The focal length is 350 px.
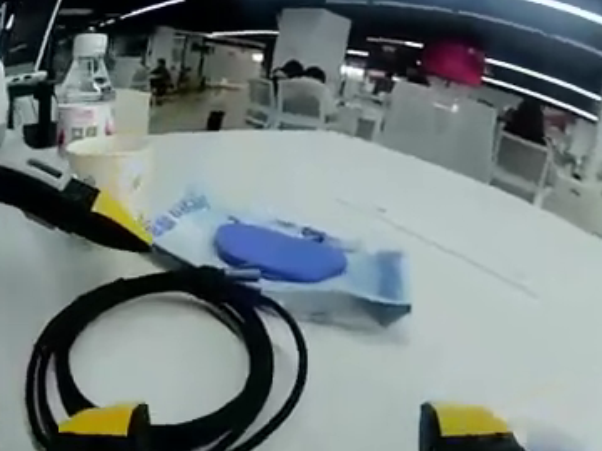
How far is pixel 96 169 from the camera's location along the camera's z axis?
225 mm

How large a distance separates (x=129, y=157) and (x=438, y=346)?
0.850 ft

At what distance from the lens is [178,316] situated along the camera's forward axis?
212 mm

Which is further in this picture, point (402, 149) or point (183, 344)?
point (402, 149)

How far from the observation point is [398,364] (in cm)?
20.6

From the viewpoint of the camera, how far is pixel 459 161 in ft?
4.39

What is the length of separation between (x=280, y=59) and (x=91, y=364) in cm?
519.0

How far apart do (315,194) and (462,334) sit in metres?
0.29

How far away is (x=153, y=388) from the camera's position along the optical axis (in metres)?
0.15

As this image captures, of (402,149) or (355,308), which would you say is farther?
(402,149)

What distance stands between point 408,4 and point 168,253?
526.6cm

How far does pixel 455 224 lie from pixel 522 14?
15.302 ft

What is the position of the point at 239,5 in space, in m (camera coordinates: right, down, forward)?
(-0.837, -3.249, 4.459)

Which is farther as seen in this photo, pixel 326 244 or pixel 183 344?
pixel 326 244

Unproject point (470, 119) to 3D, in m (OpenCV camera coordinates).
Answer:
(0.701, -0.445, 1.309)

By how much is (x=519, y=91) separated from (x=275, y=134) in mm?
4781

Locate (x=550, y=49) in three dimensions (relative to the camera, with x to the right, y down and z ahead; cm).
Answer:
(358.5, -257.4, 368.4)

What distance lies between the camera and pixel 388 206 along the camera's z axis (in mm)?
500

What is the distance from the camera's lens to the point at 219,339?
200 millimetres

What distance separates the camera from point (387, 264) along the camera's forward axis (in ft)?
0.93

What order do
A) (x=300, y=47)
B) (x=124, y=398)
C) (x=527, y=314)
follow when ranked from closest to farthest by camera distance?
(x=124, y=398)
(x=527, y=314)
(x=300, y=47)

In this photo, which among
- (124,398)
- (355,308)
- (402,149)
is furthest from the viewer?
(402,149)

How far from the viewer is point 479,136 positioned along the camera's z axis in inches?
51.55
